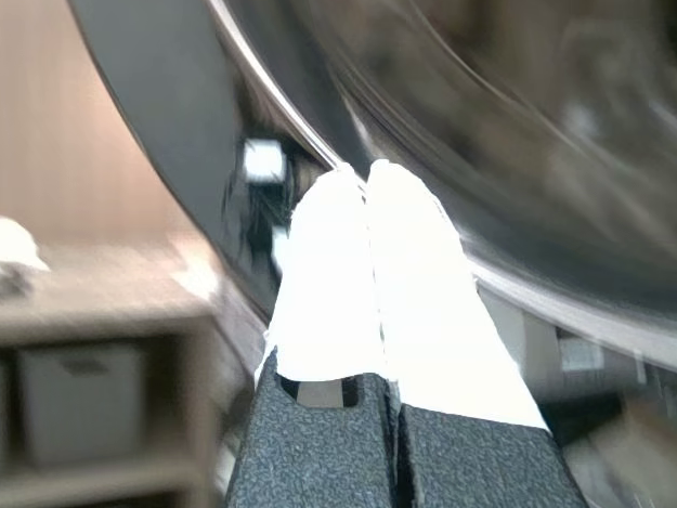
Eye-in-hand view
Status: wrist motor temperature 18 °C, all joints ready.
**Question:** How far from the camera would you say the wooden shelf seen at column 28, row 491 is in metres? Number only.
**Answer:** 1.45

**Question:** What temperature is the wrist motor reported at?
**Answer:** 18 °C

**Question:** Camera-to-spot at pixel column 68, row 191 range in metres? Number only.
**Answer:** 1.87

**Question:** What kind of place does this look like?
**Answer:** It looks like an indoor room with wooden furniture, though the background is blurred.

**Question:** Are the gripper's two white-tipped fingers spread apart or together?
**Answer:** Together

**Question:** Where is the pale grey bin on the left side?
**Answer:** It is inside the wooden shelf unit, below its top.

